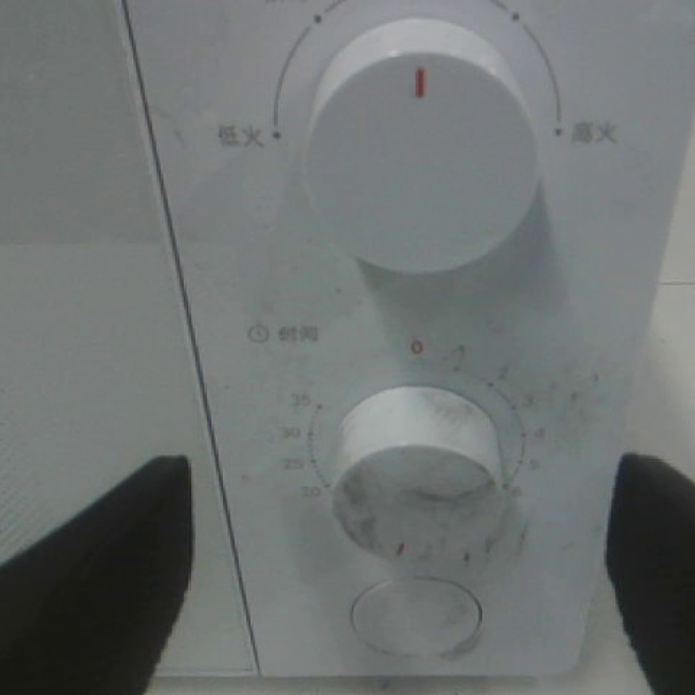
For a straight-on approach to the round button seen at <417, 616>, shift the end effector 0.2 inches right and 3.0 inches down.
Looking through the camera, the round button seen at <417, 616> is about 8.0 inches away.
